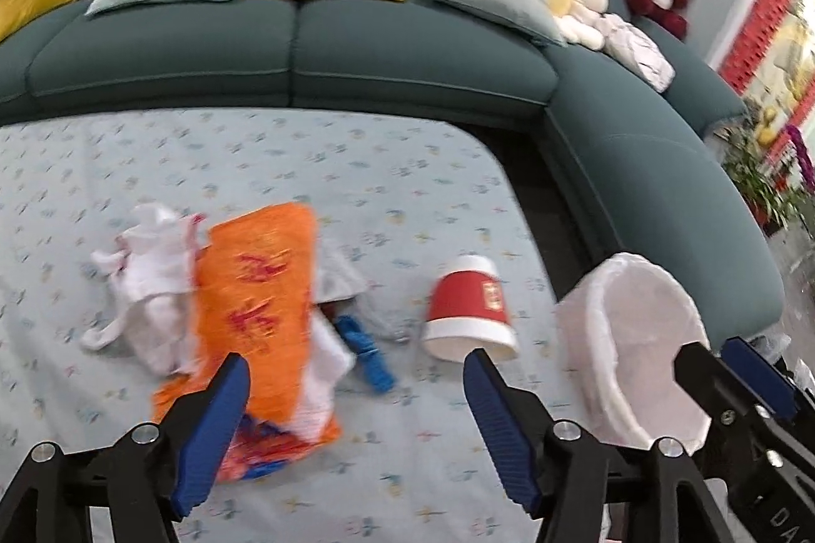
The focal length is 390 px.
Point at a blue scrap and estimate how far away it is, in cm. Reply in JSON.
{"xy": [367, 354], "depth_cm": 28.3}
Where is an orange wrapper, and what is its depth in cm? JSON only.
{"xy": [256, 313], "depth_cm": 23.1}
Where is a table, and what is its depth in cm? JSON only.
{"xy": [40, 197], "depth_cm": 33.1}
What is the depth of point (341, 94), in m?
0.839
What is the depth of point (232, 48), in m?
0.727
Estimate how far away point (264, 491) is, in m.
0.226
